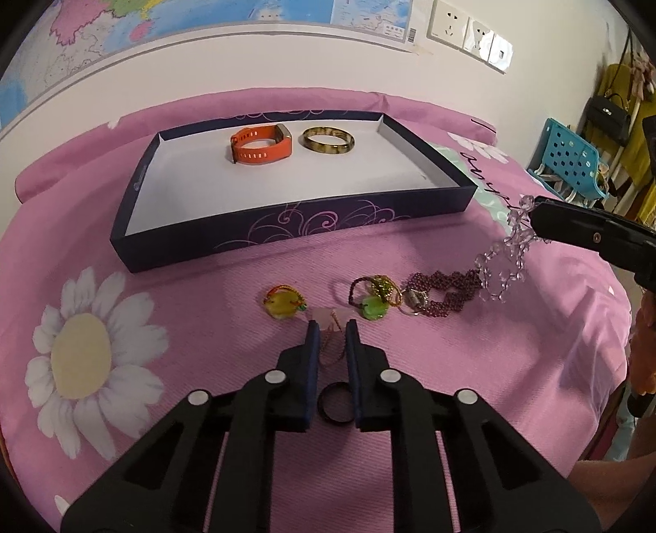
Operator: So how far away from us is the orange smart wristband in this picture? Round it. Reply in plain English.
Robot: The camera is separated from the orange smart wristband by 22 centimeters.
